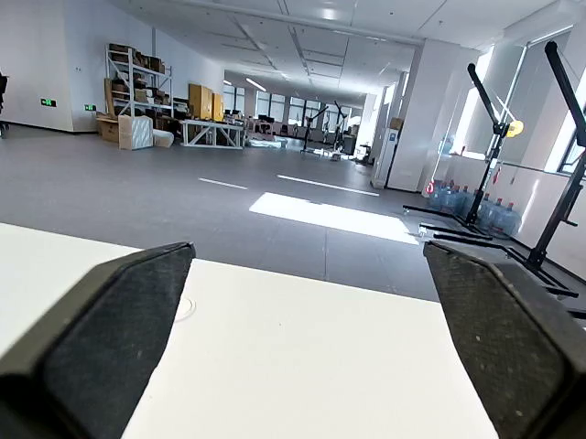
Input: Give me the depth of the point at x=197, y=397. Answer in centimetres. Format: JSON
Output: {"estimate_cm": 25.9}
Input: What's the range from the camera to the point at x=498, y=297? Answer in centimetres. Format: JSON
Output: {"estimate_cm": 6.4}
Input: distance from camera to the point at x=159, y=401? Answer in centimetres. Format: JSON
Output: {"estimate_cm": 25.0}
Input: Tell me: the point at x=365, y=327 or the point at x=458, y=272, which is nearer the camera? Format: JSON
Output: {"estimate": "point at x=458, y=272"}
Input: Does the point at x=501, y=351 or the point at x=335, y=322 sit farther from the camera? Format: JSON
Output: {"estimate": "point at x=335, y=322"}
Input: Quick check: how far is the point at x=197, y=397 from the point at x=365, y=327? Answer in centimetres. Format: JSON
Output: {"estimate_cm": 22.8}
